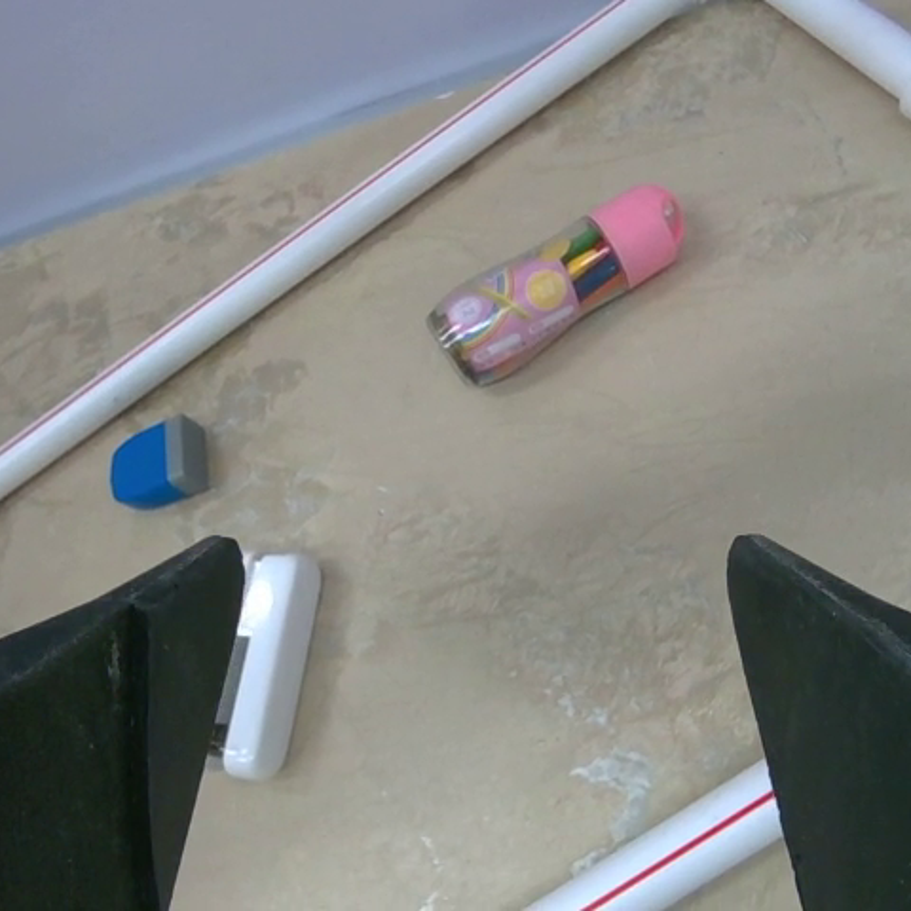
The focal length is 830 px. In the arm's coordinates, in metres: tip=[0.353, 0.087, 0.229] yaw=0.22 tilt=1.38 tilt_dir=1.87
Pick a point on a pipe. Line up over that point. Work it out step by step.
Pipe: at (150, 374)
Where the gripper would land: (688, 730)
Offset right in the picture ≈ -0.288 m
Offset up in the picture ≈ 0.216 m
Picture right, in the arm's axes = (cos(yaw), sin(yaw)) = (cos(0.22), sin(0.22)) = (0.976, 0.218)
Picture up, in the arm's axes = (-sin(yaw), cos(yaw)) = (-0.218, 0.976)
Move = offset right · picture right + offset up · picture up = -0.288 · (0.976, 0.218) + 0.216 · (-0.218, 0.976) = (-0.328, 0.148) m
New position = tip + move = (0.353, 0.087) + (-0.328, 0.148) = (0.025, 0.235) m
Length of the move = √((-0.328)² + 0.148²) = 0.360 m
Lined up already (within 0.02 m)? 0.360 ≥ 0.02, so no
